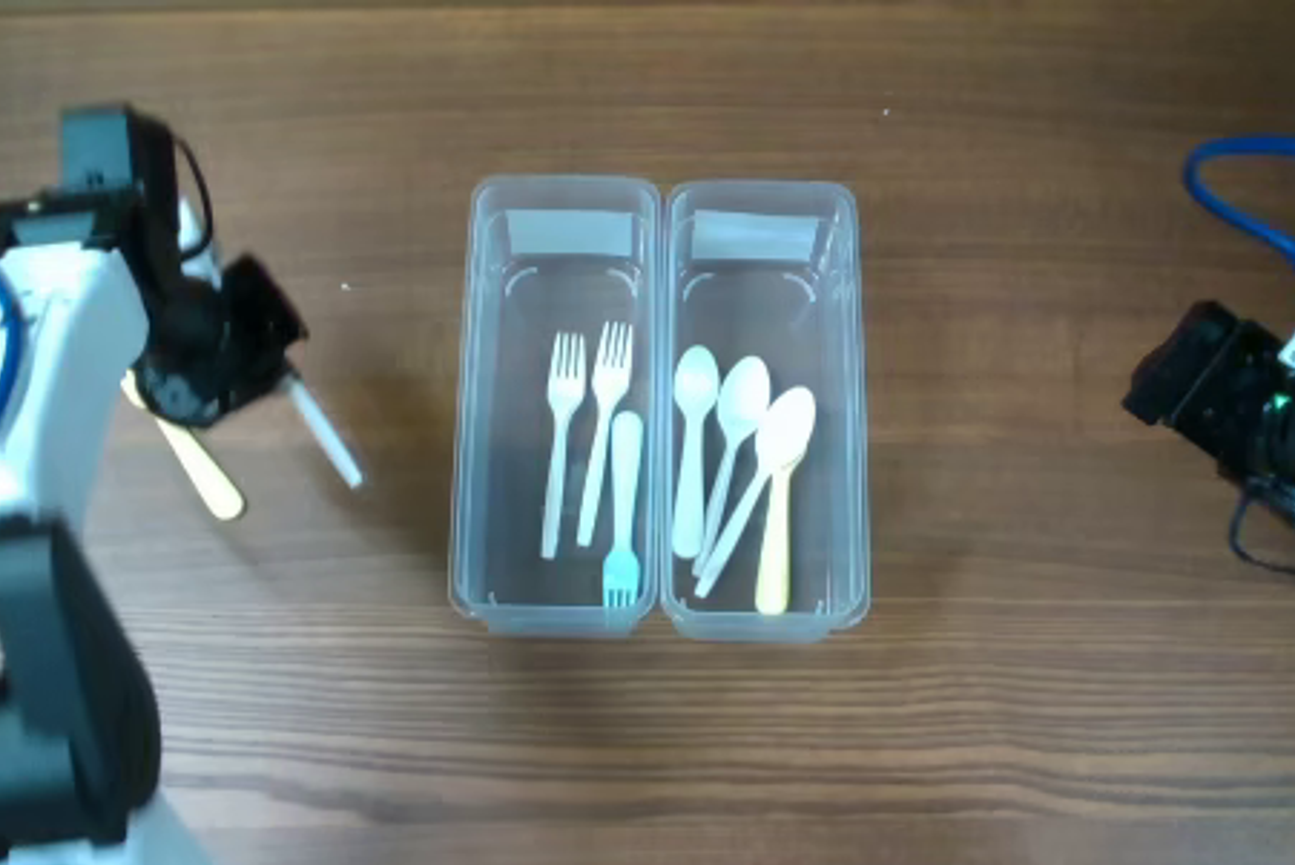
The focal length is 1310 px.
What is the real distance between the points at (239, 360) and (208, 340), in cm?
3.8
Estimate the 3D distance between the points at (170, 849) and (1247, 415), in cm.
55.1
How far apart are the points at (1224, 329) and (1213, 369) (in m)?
0.032
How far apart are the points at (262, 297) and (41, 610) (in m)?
0.363
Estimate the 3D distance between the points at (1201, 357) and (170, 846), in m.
0.558
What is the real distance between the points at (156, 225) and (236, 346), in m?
0.131
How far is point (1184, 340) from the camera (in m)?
0.672
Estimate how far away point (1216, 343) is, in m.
0.665
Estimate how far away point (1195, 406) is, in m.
0.657
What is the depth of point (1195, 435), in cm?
65.9
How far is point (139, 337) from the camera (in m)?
0.608
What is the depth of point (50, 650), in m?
0.462
